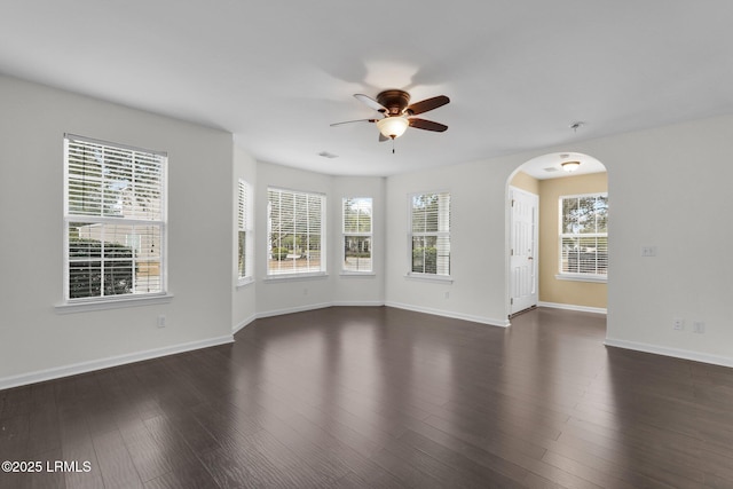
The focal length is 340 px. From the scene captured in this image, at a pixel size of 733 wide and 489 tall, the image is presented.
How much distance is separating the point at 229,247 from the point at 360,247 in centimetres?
301

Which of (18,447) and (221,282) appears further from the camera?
(221,282)

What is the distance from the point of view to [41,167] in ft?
9.77

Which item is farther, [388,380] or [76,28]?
[388,380]

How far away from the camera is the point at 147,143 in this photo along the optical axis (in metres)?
3.54

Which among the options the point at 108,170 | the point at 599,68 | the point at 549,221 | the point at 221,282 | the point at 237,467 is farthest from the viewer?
the point at 549,221

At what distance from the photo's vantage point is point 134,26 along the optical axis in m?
2.12

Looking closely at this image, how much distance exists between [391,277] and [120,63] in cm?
517

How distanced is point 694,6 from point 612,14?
16.3 inches

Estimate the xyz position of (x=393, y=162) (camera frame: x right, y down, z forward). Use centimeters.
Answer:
(44, -136, 557)

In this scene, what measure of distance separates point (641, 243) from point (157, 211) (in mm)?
5591

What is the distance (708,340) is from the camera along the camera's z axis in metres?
3.61

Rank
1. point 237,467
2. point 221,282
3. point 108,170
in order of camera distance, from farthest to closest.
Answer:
1. point 221,282
2. point 108,170
3. point 237,467

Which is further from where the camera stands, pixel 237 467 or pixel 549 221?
pixel 549 221

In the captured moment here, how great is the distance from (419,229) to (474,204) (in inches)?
46.8

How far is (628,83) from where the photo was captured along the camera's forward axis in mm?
2807

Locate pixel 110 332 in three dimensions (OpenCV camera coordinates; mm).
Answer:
(-2538, 874, 3342)

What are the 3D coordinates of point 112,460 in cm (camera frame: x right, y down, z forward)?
(-145, 124, 193)

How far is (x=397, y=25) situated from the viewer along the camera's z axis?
2086 millimetres

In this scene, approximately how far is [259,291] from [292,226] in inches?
50.6

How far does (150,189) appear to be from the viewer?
3629 millimetres

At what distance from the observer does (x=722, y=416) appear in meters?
2.46

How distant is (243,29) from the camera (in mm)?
2143
